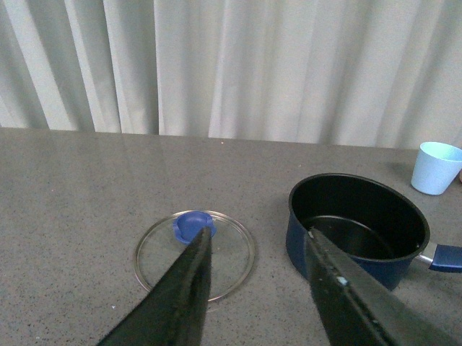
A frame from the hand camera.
Query: How far left or right of the fingertips is the pot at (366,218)? Use a full sentence.
Result: The horizontal offset in the image from the tool tip to the pot is 8.0 in to the right.
Query: How much further along its pointing direction must the tool tip go to reach the level of the pot? Use a full sentence.
Result: The approach depth from the fingertips to the pot is about 10.9 in.
